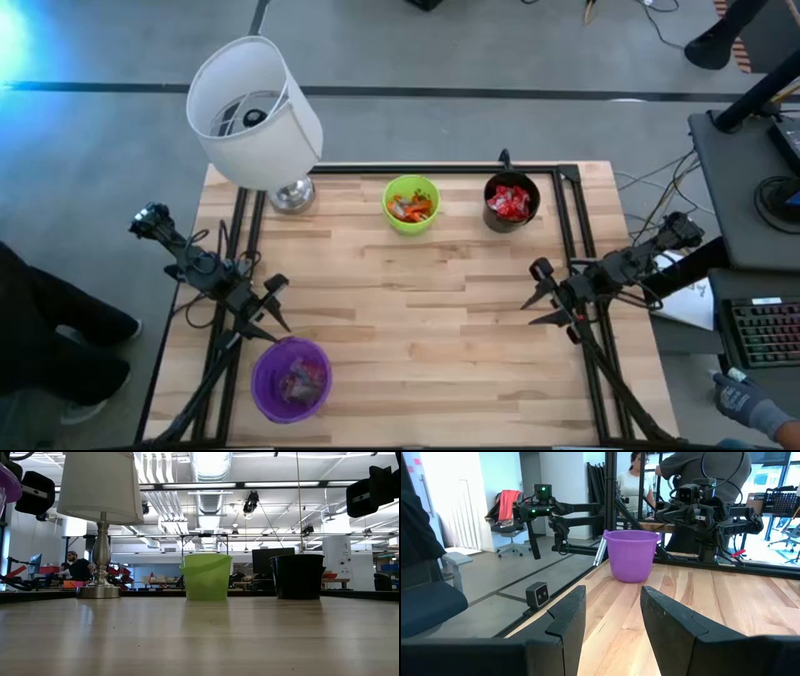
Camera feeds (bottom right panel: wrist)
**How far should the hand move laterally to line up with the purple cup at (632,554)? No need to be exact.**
7 centimetres right

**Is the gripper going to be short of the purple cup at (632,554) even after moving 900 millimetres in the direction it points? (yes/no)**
no

